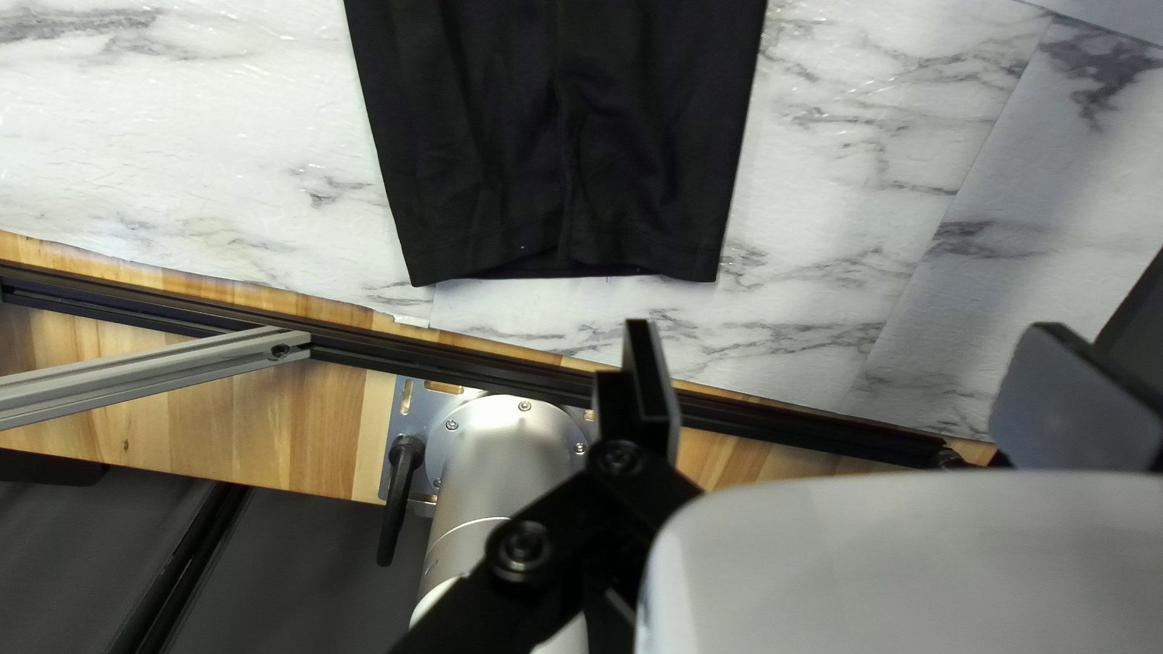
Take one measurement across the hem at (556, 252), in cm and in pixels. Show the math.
Actual span ≈ 19.4 cm
Endpoints: (411, 255), (719, 250)
Apparent span = √((719 - 411)² + (255 - 250)²) = 308 px
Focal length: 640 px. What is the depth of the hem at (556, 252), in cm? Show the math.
Distance from the camera = focal length · actual span / apparent span = 640 · 19.4 / 308 = 40.3 cm
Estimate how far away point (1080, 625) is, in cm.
6.2
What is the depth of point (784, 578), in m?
0.068
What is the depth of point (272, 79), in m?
0.358
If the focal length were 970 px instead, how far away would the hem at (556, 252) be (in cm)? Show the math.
Distance from the camera = focal length · actual span / apparent span = 970 · 19.4 / 308 = 61.1 cm
